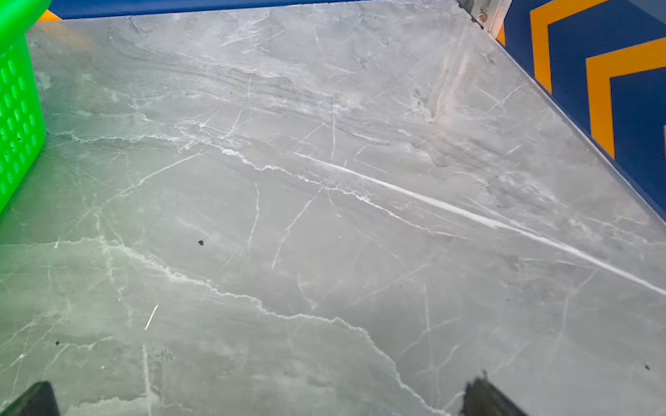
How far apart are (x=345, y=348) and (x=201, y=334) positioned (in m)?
0.066

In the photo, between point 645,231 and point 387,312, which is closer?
point 387,312

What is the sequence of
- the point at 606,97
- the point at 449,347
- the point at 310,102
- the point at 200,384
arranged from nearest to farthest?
the point at 200,384
the point at 449,347
the point at 310,102
the point at 606,97

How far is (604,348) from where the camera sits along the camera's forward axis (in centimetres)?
20.8

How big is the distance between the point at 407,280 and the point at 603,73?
0.269 meters

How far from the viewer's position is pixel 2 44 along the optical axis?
14.6 cm

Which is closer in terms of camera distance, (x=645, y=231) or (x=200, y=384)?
(x=200, y=384)

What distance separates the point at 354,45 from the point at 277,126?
0.404ft

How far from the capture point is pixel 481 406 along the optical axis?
0.319 feet

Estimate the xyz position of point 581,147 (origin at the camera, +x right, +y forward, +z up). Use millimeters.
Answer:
(160, 294, 39)

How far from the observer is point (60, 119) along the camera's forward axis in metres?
0.251

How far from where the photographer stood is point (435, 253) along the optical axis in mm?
226

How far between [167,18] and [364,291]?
0.304 meters

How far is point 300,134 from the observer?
27.0 cm

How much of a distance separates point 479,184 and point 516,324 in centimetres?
8.3

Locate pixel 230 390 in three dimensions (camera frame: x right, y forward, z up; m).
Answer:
(-0.045, 0.170, -0.072)

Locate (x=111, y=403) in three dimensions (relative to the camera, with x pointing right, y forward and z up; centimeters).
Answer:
(-9.2, 15.9, -7.6)

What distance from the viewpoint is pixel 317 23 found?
364mm

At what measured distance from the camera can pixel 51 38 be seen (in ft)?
1.016

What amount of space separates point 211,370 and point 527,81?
30.6 centimetres

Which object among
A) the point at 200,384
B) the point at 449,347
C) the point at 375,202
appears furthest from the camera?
the point at 375,202

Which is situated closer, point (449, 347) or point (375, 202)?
point (449, 347)

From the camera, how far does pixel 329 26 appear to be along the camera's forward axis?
1.193ft
